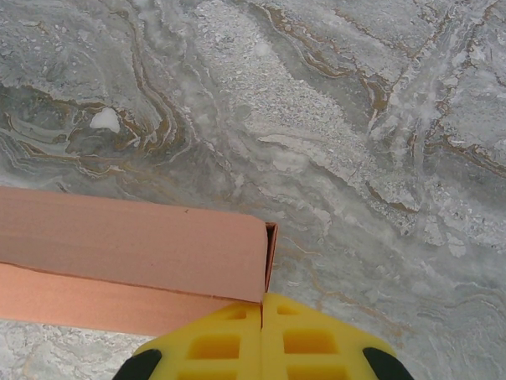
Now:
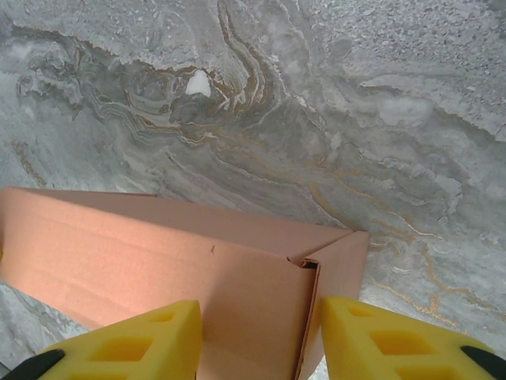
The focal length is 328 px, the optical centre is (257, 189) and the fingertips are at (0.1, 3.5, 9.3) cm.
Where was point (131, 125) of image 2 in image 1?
[9, 151]
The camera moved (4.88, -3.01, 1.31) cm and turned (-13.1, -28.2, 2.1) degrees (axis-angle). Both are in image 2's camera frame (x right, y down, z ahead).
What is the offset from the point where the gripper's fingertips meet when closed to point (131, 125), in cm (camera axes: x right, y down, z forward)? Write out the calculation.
Match in image 1: (9, 151)
Lens distortion: small
Corrected for the turn = (9, 151) rotated by (13.1, 28.2, -2.1) degrees = (198, 91)
Parallax in x = 198 - 131 = 67 px
Pixels from centre = 198 - 257 = -59 px
Depth = (focal length * move right - pixels from centre * move ahead) / parallax = (328 * 4.88 - (-59) * 1.31) / 67 = (1600.64 - (-77.29)) / 67 = 1677.93 / 67 = 25.0 cm
Right of the camera = (x - centre x) * depth / focal length = (131 - 257) * 25.0 / 328 = -9.6 cm
Down from the camera = (y - centre y) * depth / focal length = (125 - 189) * 25.0 / 328 = -4.9 cm
Offset = (right, down, depth) - fingertips = (-9.6, -4.9, 25.0) - (0.1, 3.5, 9.3) = (-9.7, -8.4, 15.7) cm
Between the fingers? no
